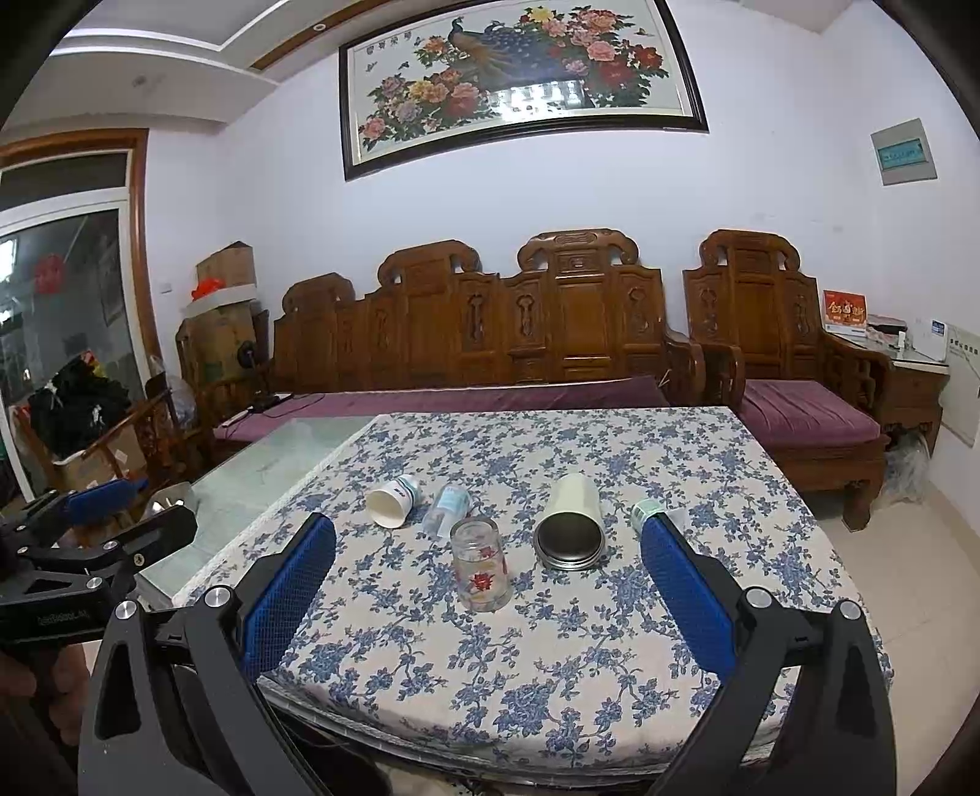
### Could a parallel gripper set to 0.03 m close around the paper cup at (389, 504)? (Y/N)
N

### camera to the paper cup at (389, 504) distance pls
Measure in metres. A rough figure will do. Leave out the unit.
0.56

